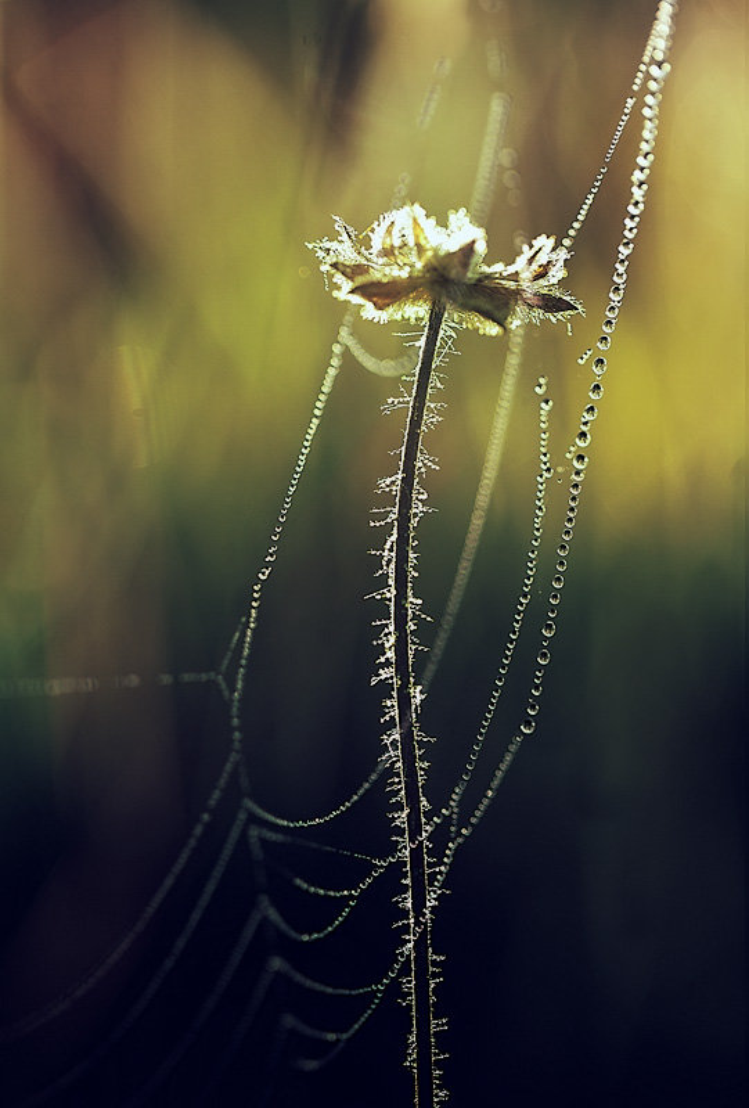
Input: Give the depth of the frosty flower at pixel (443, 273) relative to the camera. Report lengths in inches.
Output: 3.8 in, roughly.
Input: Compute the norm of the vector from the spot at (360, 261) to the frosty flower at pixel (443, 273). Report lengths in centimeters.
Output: Approximately 0.6 cm.
